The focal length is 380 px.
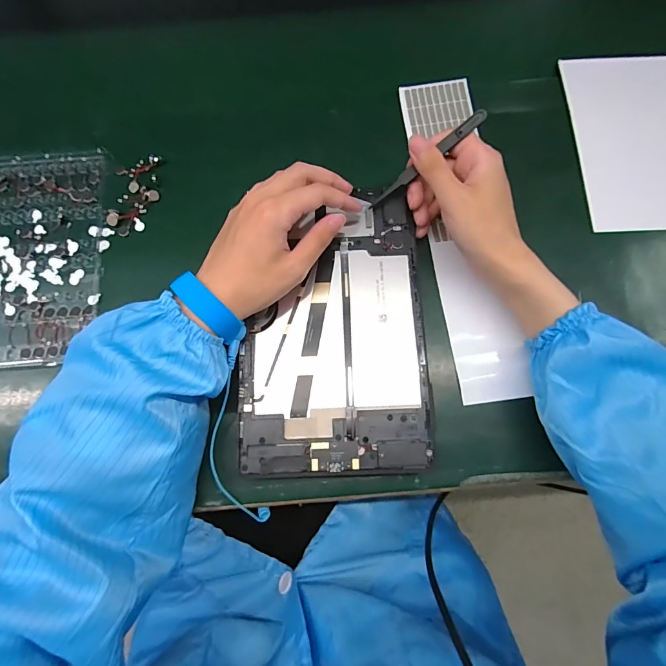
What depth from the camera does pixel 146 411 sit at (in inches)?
9.50

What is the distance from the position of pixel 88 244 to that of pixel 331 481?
12.23 inches

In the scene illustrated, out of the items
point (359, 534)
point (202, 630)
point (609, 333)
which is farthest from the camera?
point (359, 534)

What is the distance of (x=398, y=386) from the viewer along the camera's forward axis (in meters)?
0.302

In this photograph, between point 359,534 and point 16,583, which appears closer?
point 16,583

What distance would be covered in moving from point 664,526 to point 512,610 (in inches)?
37.99

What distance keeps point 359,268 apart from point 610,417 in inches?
8.36

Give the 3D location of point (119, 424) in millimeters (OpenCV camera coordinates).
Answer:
(-138, 59, 246)

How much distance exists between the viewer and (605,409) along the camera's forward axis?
10.38 inches

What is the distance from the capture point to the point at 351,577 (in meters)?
0.410

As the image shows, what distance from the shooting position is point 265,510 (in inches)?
12.62

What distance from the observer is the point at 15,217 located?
0.366 metres

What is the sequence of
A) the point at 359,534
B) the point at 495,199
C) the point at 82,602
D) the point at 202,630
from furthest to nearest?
the point at 359,534 > the point at 202,630 > the point at 495,199 > the point at 82,602

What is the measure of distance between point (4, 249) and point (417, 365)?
1.299ft

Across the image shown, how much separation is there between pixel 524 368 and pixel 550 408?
0.142ft

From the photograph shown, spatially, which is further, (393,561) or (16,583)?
(393,561)

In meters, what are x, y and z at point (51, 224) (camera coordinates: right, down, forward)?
(-0.270, -0.104, 0.365)

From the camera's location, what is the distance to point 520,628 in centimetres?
93.9

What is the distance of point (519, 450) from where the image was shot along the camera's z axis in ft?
1.011

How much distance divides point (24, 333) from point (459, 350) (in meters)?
0.390

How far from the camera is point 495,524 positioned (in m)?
1.034

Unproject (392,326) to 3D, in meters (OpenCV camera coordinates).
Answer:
(0.049, -0.005, 0.314)

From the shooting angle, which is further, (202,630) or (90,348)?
(202,630)
